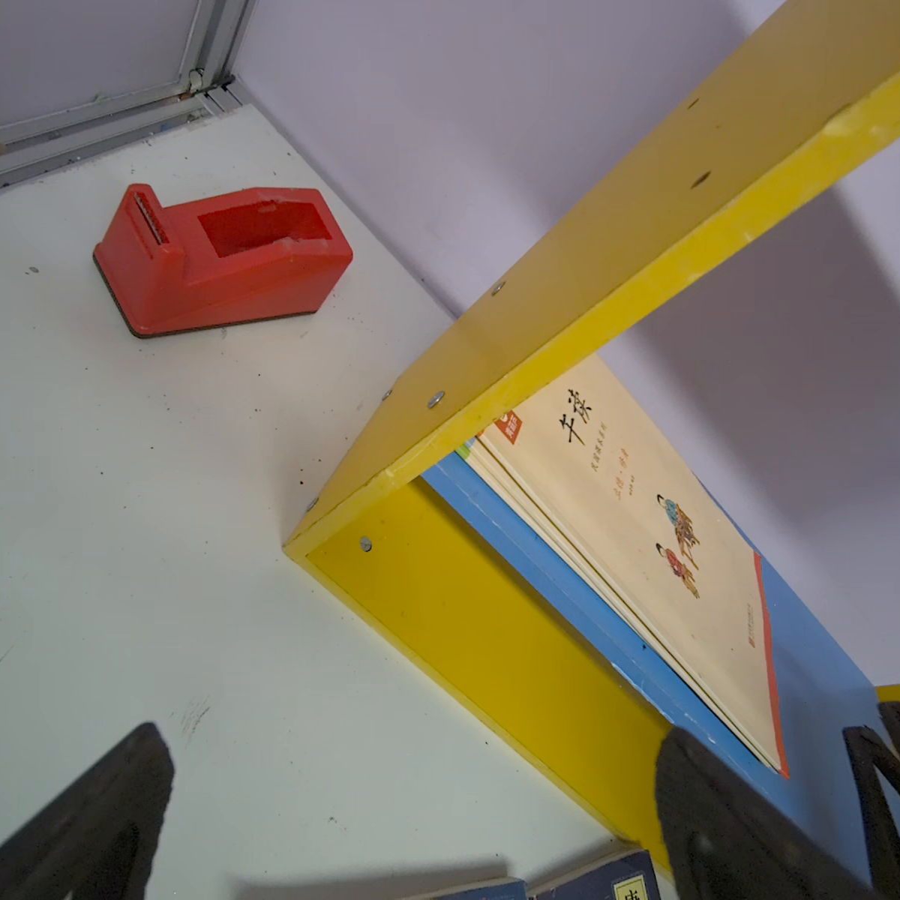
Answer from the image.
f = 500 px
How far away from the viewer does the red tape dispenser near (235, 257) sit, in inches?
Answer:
12.4 inches
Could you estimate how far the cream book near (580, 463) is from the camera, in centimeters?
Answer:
28.5 centimeters
